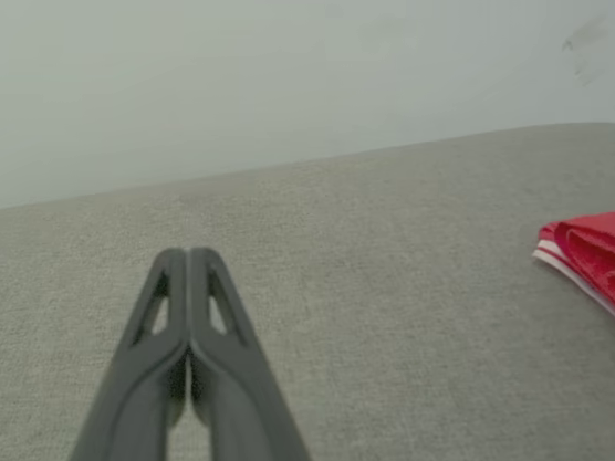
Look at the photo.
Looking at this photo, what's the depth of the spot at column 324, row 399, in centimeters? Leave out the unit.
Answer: 24.5
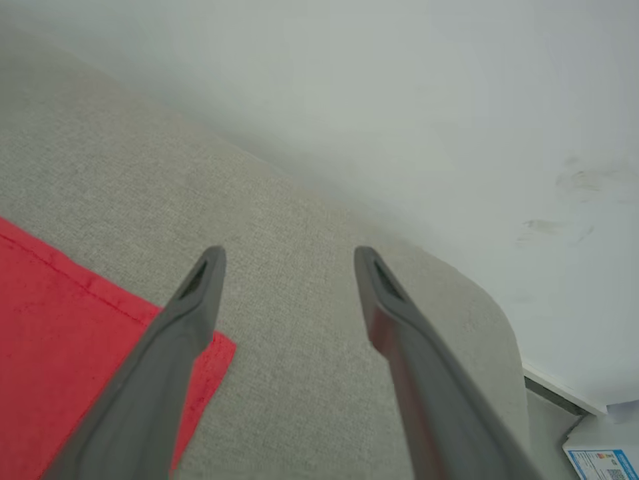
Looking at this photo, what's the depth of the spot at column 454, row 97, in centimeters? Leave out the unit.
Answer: 41.7
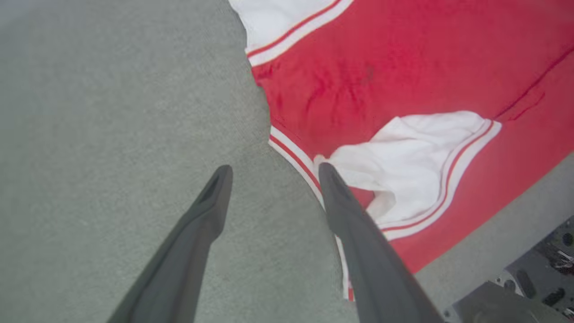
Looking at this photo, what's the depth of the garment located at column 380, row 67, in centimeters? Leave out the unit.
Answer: 19.8
